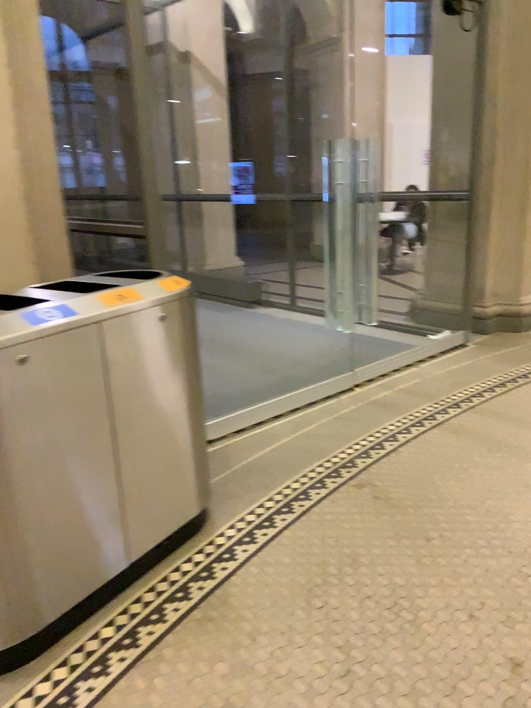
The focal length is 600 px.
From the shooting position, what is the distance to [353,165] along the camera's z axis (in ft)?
12.0

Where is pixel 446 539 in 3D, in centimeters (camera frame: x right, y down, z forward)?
(68, 69, 224)

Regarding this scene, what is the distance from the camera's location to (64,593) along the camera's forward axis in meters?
1.87

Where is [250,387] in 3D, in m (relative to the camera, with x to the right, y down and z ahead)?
(-0.10, 0.22, 3.89)

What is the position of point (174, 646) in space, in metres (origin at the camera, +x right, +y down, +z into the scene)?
(-0.27, 0.87, 1.80)

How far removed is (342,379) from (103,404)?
220 cm

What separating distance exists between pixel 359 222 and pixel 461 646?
2607mm

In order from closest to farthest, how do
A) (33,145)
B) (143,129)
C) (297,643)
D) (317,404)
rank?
(297,643)
(33,145)
(143,129)
(317,404)

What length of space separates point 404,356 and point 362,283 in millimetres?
749

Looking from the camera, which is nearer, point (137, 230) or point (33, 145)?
point (33, 145)

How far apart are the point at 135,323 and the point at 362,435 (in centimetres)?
161

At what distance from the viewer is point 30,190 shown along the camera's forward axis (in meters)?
2.39

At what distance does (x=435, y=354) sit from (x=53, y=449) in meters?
3.26

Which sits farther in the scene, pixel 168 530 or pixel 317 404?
pixel 317 404

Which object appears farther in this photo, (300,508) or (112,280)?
(300,508)

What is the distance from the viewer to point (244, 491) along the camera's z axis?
8.69ft

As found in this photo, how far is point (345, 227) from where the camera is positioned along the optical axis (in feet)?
12.2

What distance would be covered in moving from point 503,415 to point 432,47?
3.14 meters

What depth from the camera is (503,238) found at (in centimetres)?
483

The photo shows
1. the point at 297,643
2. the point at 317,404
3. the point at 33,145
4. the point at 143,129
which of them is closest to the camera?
the point at 297,643

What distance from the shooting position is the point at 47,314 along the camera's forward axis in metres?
1.72

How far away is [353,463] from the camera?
286cm

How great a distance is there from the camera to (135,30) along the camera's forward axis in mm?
2450
